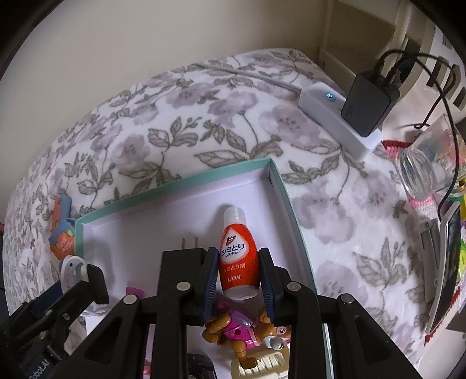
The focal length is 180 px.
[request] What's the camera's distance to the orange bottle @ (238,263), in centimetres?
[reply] 10.8 cm
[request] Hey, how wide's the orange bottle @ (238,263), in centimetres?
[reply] 2.5 cm
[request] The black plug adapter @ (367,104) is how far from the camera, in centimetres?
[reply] 11.6 cm
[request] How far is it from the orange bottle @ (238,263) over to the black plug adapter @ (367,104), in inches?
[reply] 7.2 in
